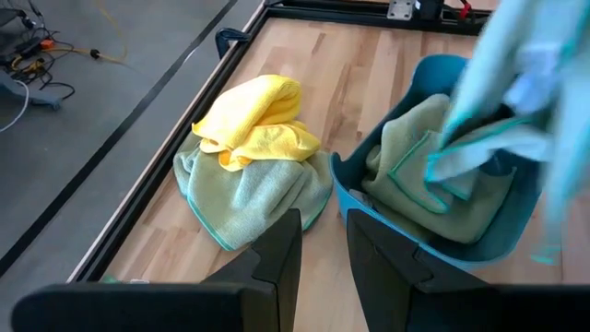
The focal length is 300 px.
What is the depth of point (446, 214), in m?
0.349
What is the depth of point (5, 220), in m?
1.510
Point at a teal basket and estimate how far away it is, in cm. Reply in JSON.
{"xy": [439, 68], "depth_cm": 41.9}
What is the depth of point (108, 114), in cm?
192.6
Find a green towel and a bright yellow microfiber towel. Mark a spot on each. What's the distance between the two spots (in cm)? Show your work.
Green towel: pixel (241, 199), depth: about 40.7 cm
Bright yellow microfiber towel: pixel (249, 129), depth: about 38.2 cm
Gap in the image plane: about 9.3 cm
Depth gap = 40.7 - 38.2 = 2.5 cm
Total distance = sqrt(gap in the image plane^2 + depth gap^2) = sqrt(9.3^2 + 2.5^2) = 9.6 cm
